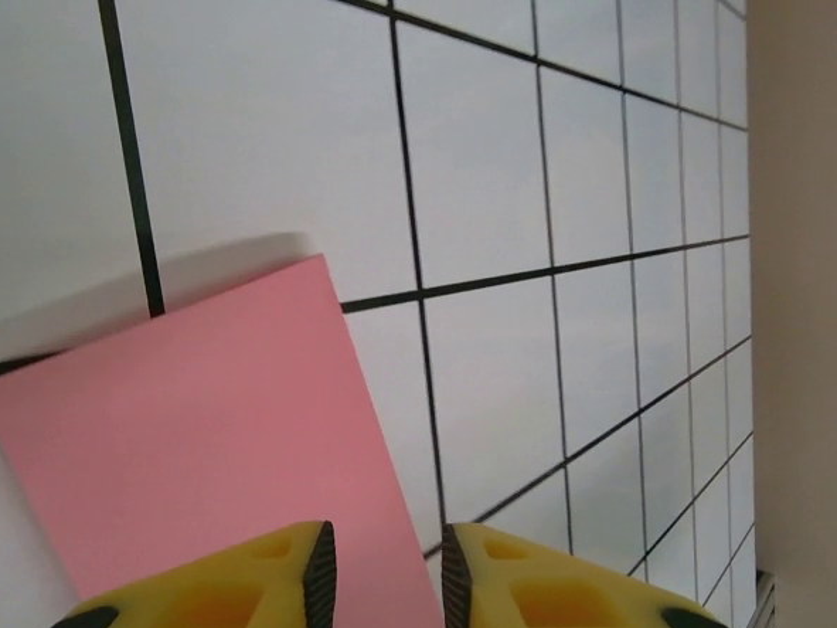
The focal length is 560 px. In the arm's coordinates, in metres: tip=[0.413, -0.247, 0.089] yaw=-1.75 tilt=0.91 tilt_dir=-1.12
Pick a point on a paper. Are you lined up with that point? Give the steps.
Paper: pixel (200, 424)
Spot straight below the gripper: (181, 477)
Error right in the picture ≈ 0.005 m
Error up in the picture ≈ 0.014 m
Picture right, in the arm's axes = (cos(yaw), sin(yaw)) = (cos(-1.75), sin(-1.75)) = (-0.178, -0.984)
Picture up, in the arm's axes = (-sin(yaw), cos(yaw)) = (0.984, -0.178)
Move = error right × picture right + error up × picture up = 0.005 × (-0.178, -0.984) + 0.014 × (0.984, -0.178) = (0.013, -0.007) m
Target = tip + move = (0.413, -0.247) + (0.013, -0.007) = (0.426, -0.254) m
Length of the move = √(0.013² + (-0.007)²) = 0.015 m
Lined up (within 0.02 m)? 0.015 < 0.02, so yes
